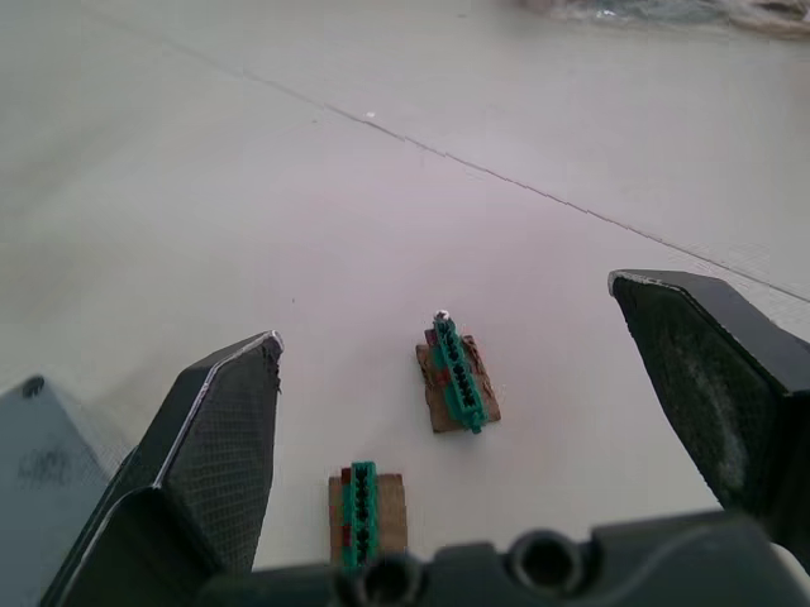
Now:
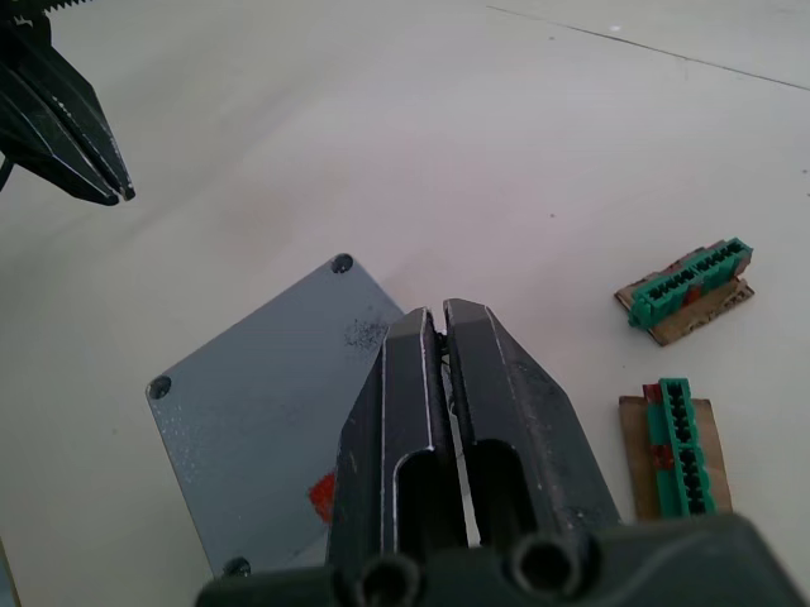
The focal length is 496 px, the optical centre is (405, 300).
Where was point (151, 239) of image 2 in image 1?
out of view
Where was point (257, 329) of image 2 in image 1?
out of view
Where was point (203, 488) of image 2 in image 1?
out of view
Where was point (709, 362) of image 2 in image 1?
[409, 430]
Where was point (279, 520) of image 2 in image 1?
out of view
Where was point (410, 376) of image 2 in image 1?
on the gripper
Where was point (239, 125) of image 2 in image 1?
out of view
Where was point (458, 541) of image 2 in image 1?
on the gripper
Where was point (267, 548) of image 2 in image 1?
out of view
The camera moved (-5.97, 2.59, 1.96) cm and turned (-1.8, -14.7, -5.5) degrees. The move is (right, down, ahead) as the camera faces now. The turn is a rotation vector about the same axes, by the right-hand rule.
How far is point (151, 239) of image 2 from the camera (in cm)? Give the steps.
Match in image 1: out of view, so can't triangulate
Estimated depth: about 26.3 cm
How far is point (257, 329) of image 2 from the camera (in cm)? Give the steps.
Match in image 1: out of view, so can't triangulate
Estimated depth: about 14.7 cm
